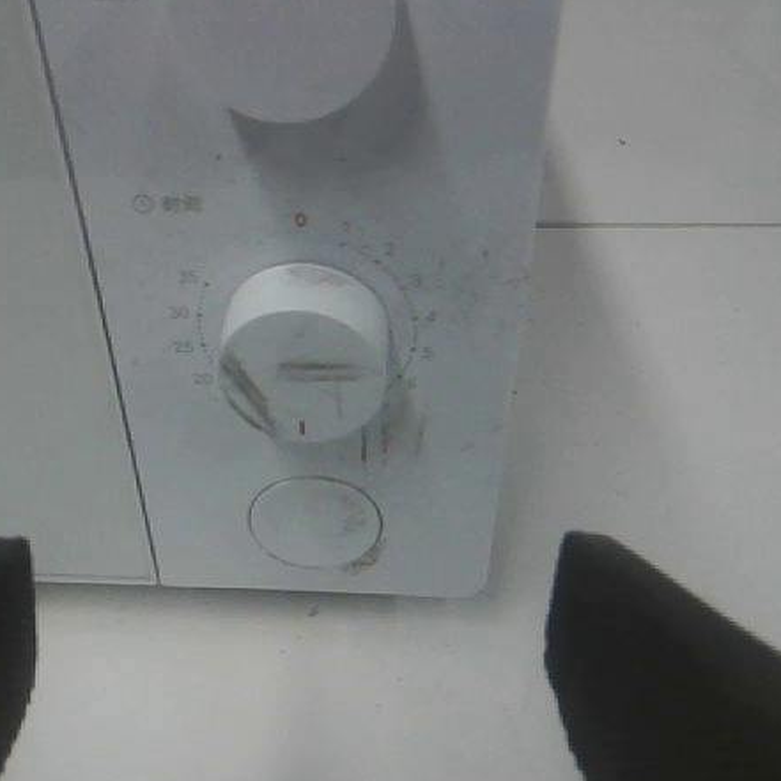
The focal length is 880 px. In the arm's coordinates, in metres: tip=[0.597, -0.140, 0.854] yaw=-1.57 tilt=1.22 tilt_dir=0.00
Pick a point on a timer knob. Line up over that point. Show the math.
Timer knob: pixel (305, 356)
Spot straight below the gripper: below the picture
Error right in the picture ≈ 0.004 m
Error up in the picture ≈ 0.068 m
Picture right, in the arm's axes = (cos(yaw), sin(yaw)) = (cos(-1.57), sin(-1.57)) = (0.001, -1.000)
Picture up, in the arm's axes = (-sin(yaw), cos(yaw)) = (1.000, 0.001)
Move = error right × picture right + error up × picture up = 0.004 × (0.001, -1.000) + 0.068 × (1.000, 0.001) = (0.068, -0.004) m
New position = tip + move = (0.597, -0.140) + (0.068, -0.004) = (0.665, -0.144) m
Length of the move = √(0.068² + (-0.004)²) = 0.068 m
Lined up to begin with (within 0.02 m)? 0.068 ≥ 0.02, so no
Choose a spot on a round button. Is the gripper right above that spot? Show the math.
Round button: pixel (316, 519)
Spot straight below the gripper: below the picture
Error right in the picture ≈ 0.010 m
Error up in the picture ≈ 0.080 m
Picture right, in the arm's axes = (cos(yaw), sin(yaw)) = (cos(-1.57), sin(-1.57)) = (0.001, -1.000)
Picture up, in the arm's axes = (-sin(yaw), cos(yaw)) = (1.000, 0.001)
Move = error right × picture right + error up × picture up = 0.010 × (0.001, -1.000) + 0.080 × (1.000, 0.001) = (0.080, -0.010) m
New position = tip + move = (0.597, -0.140) + (0.080, -0.010) = (0.677, -0.150) m
Length of the move = √(0.080² + (-0.010)²) = 0.081 m
Lined up (within 0.02 m)? 0.081 ≥ 0.02, so no
